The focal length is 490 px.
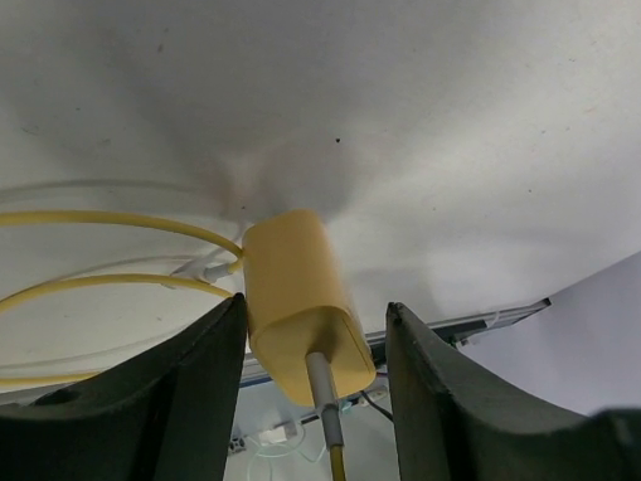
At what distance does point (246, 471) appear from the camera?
1064 mm

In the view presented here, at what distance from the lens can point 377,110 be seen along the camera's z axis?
0.14 metres

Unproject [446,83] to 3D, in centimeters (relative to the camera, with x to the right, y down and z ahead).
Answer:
(3.5, -4.3, 13.4)

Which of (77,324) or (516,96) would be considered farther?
(77,324)

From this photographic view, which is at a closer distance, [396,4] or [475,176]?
[396,4]

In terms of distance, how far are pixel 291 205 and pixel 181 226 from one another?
37 millimetres

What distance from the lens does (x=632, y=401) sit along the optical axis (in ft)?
2.18

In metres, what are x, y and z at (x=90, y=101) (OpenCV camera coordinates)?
(-0.045, -0.027, 0.098)

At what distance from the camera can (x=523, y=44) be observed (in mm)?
131

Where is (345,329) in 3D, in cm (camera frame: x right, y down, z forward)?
(0.7, 2.3, 12.8)

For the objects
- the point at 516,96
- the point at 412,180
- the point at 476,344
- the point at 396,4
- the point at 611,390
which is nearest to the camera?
the point at 396,4

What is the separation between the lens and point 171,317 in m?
0.22

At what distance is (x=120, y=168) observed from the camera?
119 millimetres

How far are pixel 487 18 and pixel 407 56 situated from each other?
21 mm

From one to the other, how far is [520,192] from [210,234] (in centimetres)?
15.5

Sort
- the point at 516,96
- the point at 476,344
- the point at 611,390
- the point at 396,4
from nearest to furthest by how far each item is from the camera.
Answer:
the point at 396,4, the point at 516,96, the point at 611,390, the point at 476,344

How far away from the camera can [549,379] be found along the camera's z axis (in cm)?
74.9

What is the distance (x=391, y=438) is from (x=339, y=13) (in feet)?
3.57

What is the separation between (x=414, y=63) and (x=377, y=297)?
0.22m

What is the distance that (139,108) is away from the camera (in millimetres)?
105

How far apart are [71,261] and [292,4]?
0.10m

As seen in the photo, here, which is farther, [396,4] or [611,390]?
[611,390]

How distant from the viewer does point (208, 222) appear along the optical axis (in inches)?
6.21
